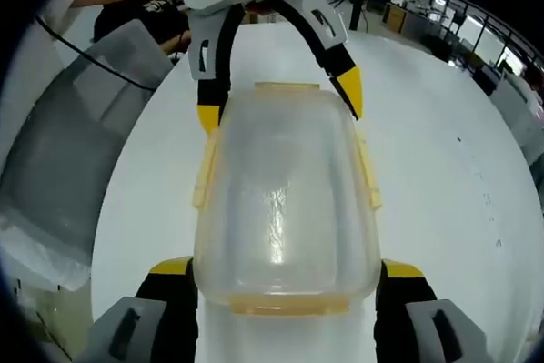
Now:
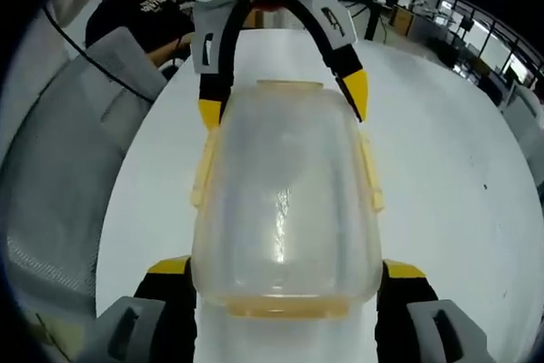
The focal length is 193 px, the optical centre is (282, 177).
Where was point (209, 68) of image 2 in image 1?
moved
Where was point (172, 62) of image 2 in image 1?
[175, 55]
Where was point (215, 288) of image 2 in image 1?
moved
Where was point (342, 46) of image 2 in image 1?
moved
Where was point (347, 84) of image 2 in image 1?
moved
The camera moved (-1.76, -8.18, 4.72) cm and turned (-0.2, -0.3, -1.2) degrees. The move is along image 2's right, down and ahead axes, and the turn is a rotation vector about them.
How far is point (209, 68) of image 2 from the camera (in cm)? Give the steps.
Match in image 1: it moved, so can't triangulate
Estimated depth ~ 12.6 cm
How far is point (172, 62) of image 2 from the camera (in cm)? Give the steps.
Match in image 1: (175, 55)
Lens distortion: too large to triangulate
Estimated depth ~ 49.7 cm
